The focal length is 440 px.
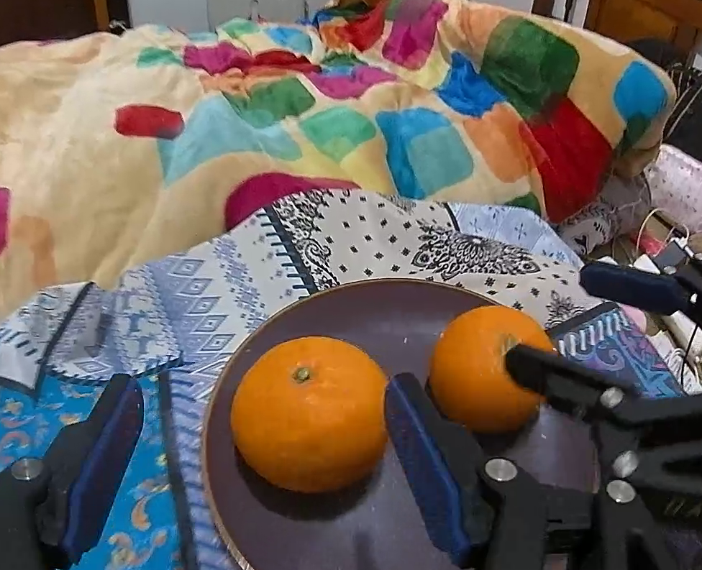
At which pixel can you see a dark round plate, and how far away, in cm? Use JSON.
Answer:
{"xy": [380, 566], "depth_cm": 16.2}

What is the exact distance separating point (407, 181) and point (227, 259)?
0.772ft

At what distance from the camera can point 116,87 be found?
502 millimetres

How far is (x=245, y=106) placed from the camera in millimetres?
536

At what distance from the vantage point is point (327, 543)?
167mm

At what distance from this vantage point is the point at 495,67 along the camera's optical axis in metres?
0.613

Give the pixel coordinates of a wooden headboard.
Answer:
(659, 13)

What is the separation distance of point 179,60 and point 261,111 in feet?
0.862

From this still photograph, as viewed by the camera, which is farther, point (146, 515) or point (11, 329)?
point (11, 329)

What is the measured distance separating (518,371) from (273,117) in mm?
451

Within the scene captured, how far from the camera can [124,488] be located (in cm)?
17.3

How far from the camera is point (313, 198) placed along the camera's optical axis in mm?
361

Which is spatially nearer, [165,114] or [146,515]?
[146,515]

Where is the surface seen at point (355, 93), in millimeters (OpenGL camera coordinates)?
(14, 255, -557)

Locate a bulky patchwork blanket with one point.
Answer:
(264, 127)

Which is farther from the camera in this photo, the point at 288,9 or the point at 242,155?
the point at 288,9

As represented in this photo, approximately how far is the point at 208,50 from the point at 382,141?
0.482 metres

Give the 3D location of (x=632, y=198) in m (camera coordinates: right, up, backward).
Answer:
(0.497, 0.139, -0.643)

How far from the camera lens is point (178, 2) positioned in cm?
144.9

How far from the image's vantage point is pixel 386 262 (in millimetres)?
358
